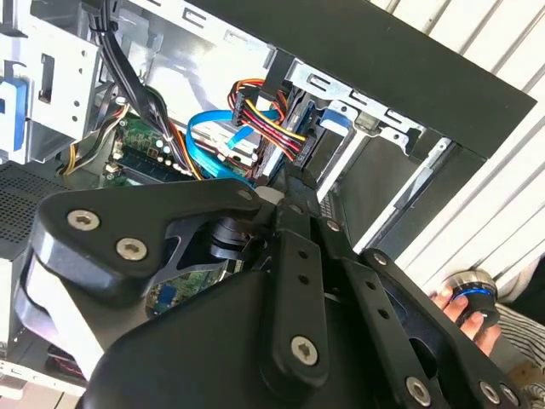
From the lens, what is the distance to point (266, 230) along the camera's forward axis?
0.119 metres

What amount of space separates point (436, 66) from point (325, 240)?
108 millimetres

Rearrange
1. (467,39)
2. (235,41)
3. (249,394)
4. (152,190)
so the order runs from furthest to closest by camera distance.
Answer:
1. (467,39)
2. (235,41)
3. (152,190)
4. (249,394)

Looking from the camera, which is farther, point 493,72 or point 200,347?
point 493,72

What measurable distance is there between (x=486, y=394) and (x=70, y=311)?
0.097 metres

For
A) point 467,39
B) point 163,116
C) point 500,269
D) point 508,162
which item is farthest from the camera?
point 500,269

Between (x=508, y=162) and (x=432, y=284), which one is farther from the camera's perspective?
(x=432, y=284)

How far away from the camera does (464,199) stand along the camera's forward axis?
39.6cm

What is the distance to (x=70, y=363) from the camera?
35.1cm

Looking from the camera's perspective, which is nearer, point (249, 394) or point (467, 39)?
point (249, 394)

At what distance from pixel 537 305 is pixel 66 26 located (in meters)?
0.879

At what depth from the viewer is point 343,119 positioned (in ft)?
0.639

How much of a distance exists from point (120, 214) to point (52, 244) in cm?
1.7

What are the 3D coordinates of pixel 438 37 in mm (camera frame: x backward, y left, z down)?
(-314, -158, -154)

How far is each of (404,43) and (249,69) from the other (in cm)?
20.4

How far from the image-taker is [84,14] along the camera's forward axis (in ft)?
0.672

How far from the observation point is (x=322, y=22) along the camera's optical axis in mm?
156

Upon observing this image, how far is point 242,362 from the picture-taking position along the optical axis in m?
0.066

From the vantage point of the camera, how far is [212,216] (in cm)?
10.5

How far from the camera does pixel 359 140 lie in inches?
8.11

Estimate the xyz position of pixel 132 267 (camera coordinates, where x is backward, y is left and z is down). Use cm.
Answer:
(-7.0, 2.9, 1.4)

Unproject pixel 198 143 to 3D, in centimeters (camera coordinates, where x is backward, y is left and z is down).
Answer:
(-32.1, 6.9, -5.5)

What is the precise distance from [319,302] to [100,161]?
15.11 inches
